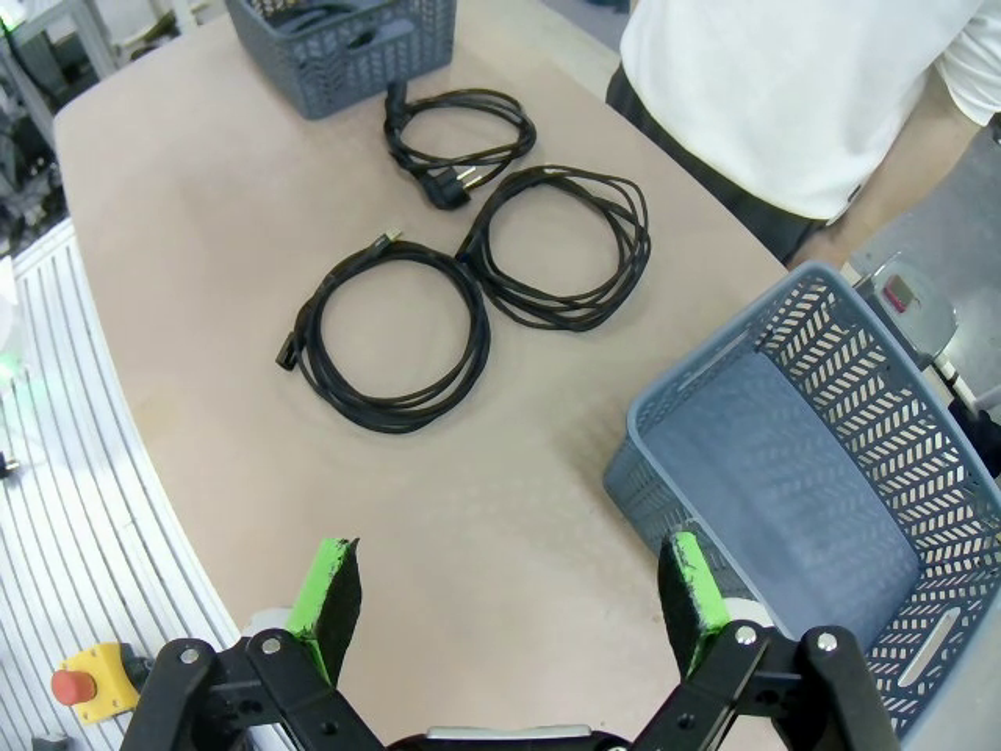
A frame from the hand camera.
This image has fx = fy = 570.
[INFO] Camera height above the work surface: 0.425 metres
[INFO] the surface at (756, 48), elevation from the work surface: 0.161 metres
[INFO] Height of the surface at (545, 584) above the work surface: 0.000 metres
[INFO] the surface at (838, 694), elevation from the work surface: 0.342 metres
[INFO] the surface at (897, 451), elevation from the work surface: 0.062 metres
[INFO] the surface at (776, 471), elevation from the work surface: 0.000 metres
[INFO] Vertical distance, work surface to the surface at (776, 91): 0.131 metres
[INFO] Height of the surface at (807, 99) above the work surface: 0.142 metres
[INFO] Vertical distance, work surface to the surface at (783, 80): 0.147 metres
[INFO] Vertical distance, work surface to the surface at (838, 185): 0.062 metres
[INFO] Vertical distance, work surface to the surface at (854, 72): 0.195 metres
